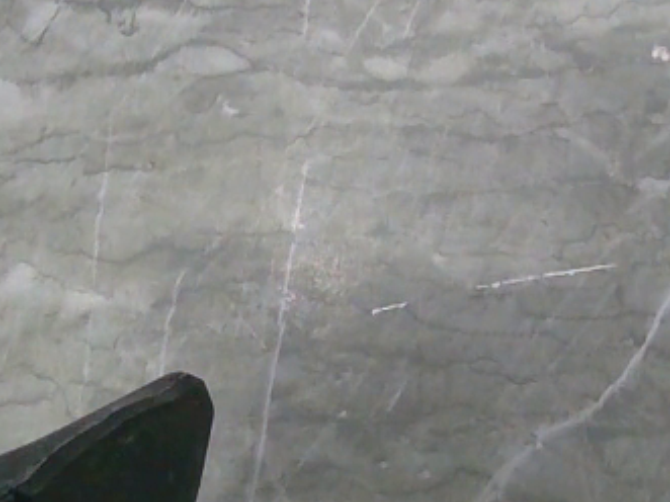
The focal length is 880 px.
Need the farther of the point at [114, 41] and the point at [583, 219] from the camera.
The point at [114, 41].
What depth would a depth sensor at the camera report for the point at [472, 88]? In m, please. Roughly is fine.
0.20 m.
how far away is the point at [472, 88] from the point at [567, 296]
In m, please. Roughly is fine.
0.05 m.
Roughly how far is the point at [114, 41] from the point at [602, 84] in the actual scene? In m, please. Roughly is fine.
0.11 m.
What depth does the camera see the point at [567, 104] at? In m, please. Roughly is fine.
0.19 m.
